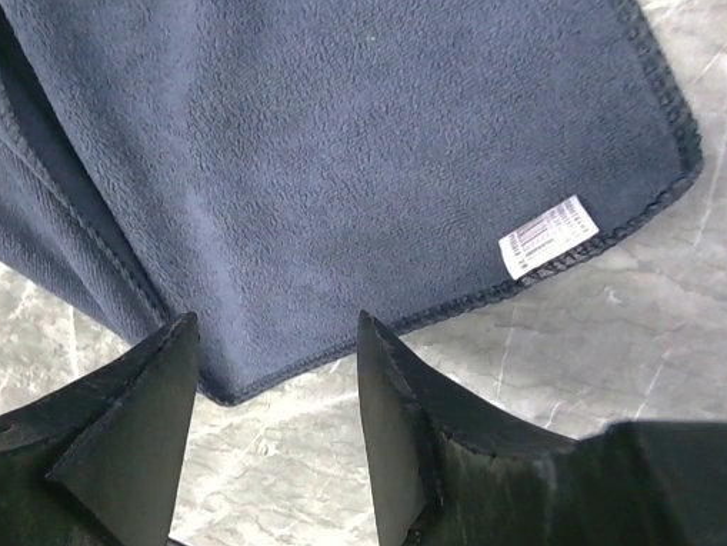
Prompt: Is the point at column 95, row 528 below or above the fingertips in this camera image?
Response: below

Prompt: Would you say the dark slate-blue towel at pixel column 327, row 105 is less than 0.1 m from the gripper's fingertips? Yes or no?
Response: yes

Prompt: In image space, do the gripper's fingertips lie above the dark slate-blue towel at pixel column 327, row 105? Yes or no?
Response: no

